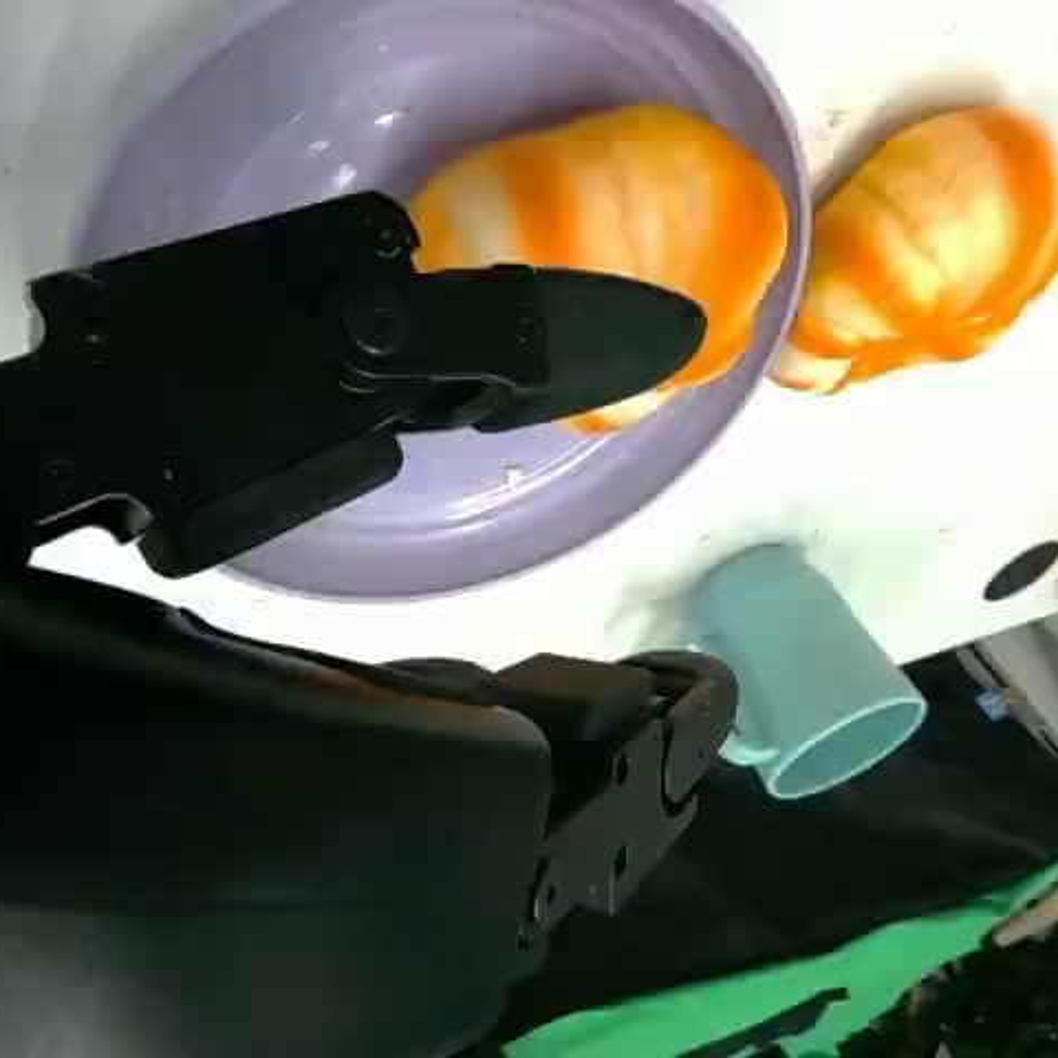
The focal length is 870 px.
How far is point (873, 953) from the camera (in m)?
0.86
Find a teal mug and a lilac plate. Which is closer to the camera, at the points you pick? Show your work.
Teal mug: pixel (816, 675), depth ≈ 36.5 cm
Lilac plate: pixel (303, 100), depth ≈ 18.6 cm
Comparison: 18.6 < 36.5
Closer to the camera: lilac plate
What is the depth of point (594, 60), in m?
0.20
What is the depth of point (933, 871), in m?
0.86
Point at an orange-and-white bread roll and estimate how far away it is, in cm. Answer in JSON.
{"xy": [627, 210], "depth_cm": 20.2}
